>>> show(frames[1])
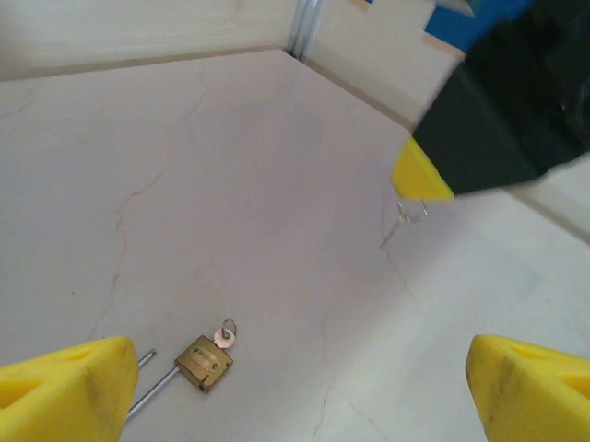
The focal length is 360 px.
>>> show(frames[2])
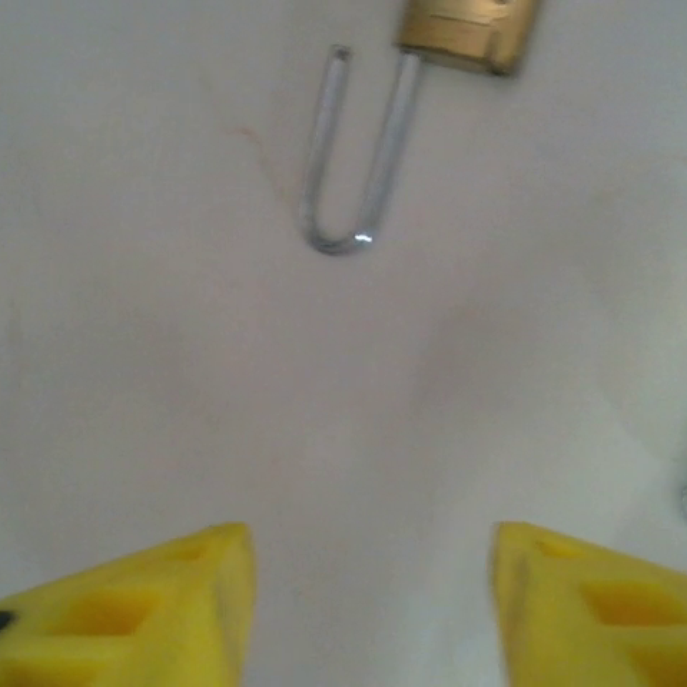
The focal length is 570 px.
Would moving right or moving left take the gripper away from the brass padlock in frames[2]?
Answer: Left.
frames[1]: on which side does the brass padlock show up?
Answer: Left.
